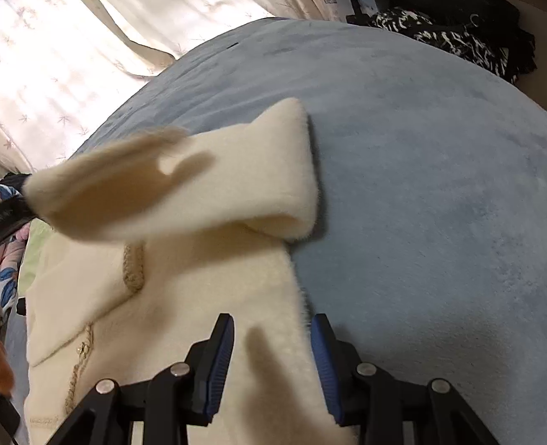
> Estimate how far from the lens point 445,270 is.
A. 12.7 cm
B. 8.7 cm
A.
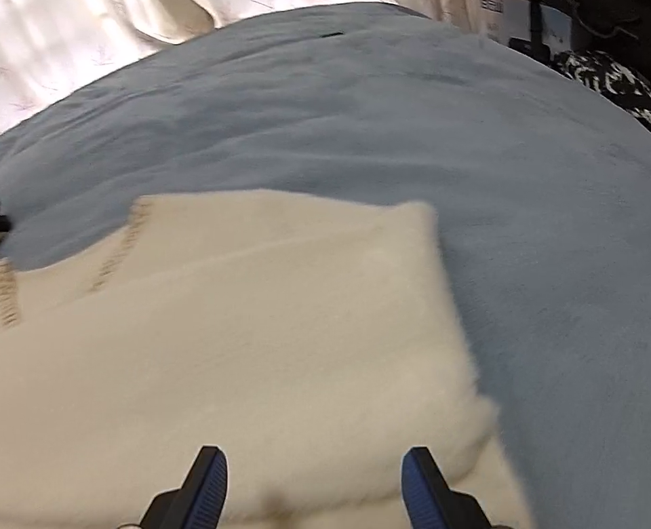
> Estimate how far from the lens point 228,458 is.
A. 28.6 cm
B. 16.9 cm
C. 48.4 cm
B.
